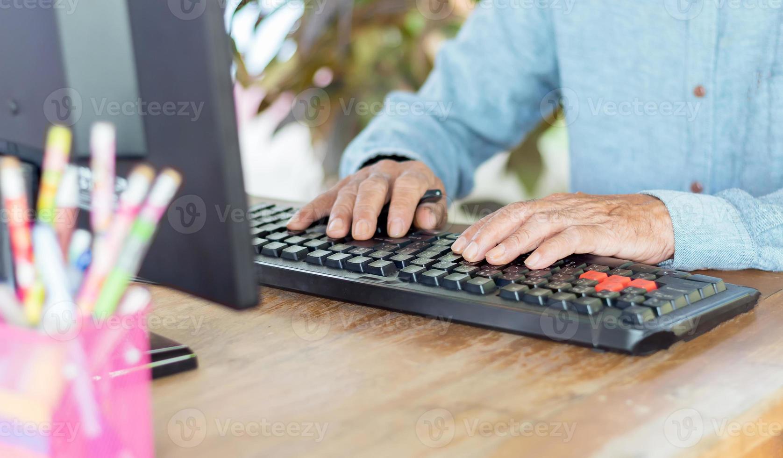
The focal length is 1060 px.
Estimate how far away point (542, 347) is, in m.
0.78
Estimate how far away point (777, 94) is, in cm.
121.6
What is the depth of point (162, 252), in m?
0.73
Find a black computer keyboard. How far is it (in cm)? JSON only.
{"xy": [496, 289], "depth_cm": 83.2}
